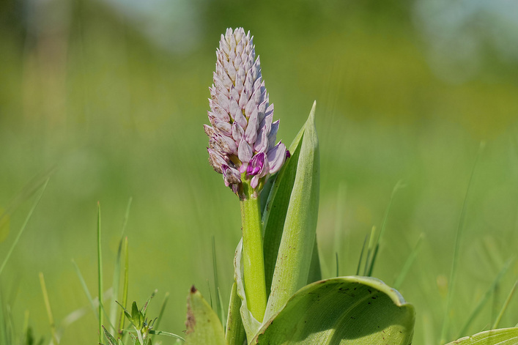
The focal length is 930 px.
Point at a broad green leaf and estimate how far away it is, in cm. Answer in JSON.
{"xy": [296, 223], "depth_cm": 29.0}
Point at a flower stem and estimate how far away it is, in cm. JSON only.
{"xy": [253, 256], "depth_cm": 29.7}
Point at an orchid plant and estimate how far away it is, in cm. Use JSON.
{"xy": [307, 316], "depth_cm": 28.0}
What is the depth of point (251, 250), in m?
0.297
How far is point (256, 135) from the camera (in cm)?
29.2
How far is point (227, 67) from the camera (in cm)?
28.9
